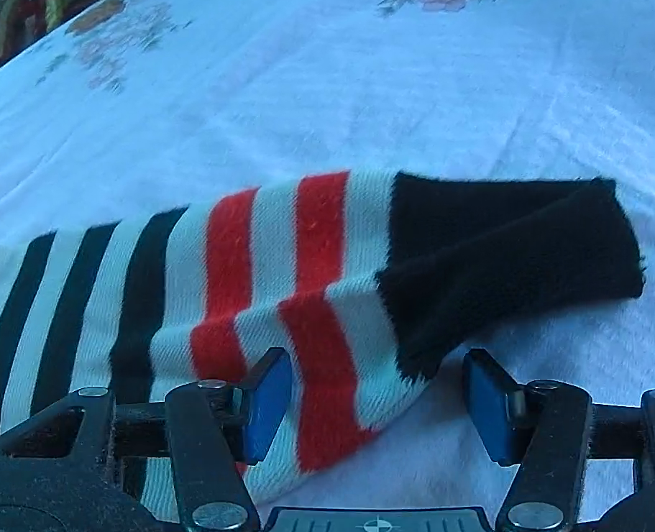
Between the surface at (106, 321) and the white floral sheet located at (524, 60), what's closest to the camera?
The surface at (106, 321)

What's the as-the-crow-flies distance from the white floral sheet located at (524, 60) to the black cuff located at (517, 254)?
12.6 cm

Depth-wise, which is further back, the black cuff located at (517, 254) or the surface at (368, 34)?
The surface at (368, 34)

Assess if the surface at (652, 382) is at a larger distance from the camera than the surface at (127, 93). Reply YES or NO.
NO

Checking: how far is the surface at (615, 0) from my camera right now?
22.2 cm

